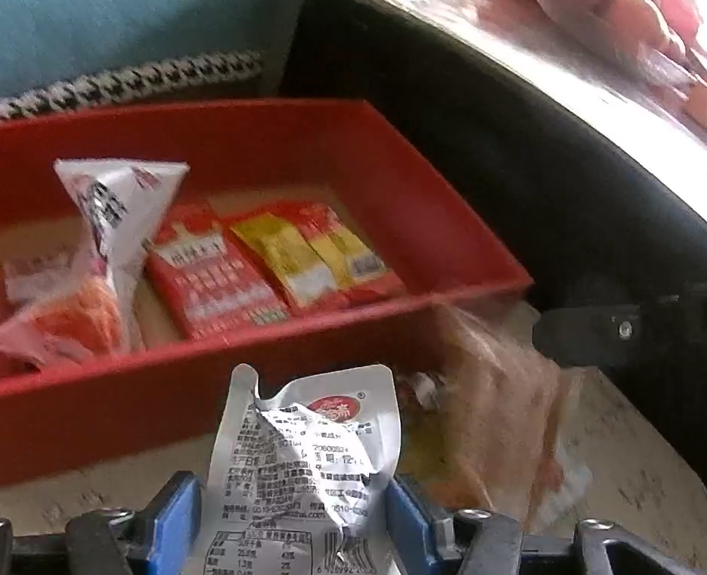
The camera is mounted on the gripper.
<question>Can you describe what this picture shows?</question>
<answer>A gripper with blue pads holds a crumpled silver packet in front of an open red box containing several colourful packets.</answer>
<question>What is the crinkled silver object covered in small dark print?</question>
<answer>A foil food packet</answer>
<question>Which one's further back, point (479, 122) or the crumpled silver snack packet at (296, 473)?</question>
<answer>Point (479, 122).</answer>
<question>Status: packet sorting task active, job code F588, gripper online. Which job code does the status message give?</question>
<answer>The job code is F588.</answer>
